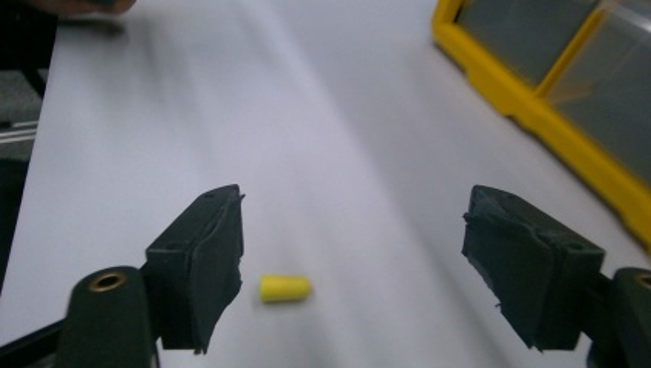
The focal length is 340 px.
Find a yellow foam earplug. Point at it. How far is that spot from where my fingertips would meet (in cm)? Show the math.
Where the fingertips would meet: pixel (351, 203), depth ~ 11.2 cm
Yellow foam earplug: pixel (281, 287), depth ~ 15.5 cm
Forward = object depth - fingertip depth = 15.5 - 11.2 = 4.3 cm
Right of the fingertips ~ -2.9 cm
Down from the fingertips ~ 4.2 cm
Distance = sqrt(forward**2 + right**2 + down**2) = sqrt(4.3**2 + (-2.9)**2 + 4.2**2) = 6.7 cm
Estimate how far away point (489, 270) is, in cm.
9.1
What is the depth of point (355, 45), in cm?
32.3
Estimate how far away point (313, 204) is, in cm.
20.2
